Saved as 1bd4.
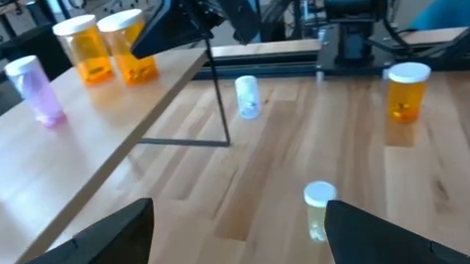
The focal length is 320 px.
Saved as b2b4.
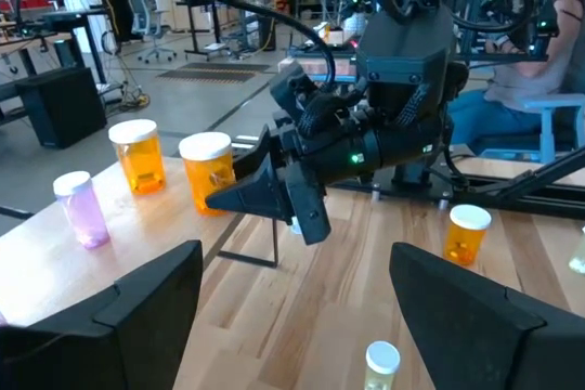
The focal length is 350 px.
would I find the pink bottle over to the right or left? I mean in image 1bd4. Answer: left
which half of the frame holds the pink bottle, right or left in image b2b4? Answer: left
